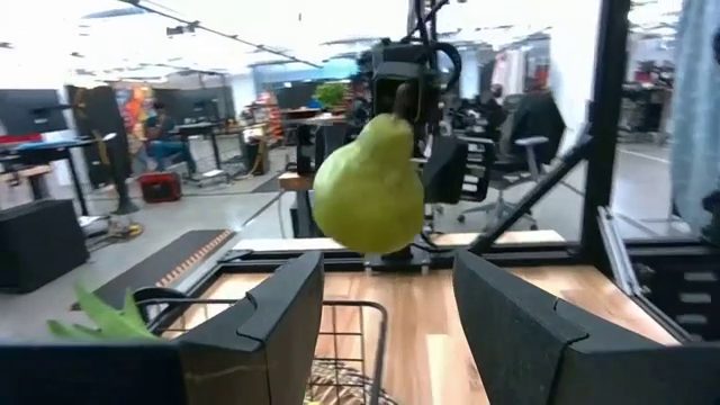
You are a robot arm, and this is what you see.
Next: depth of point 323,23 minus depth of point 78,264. 2.01 m
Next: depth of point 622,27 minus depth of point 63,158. -2.93 m
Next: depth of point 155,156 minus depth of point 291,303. 4.98 m
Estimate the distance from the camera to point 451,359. 0.47 m
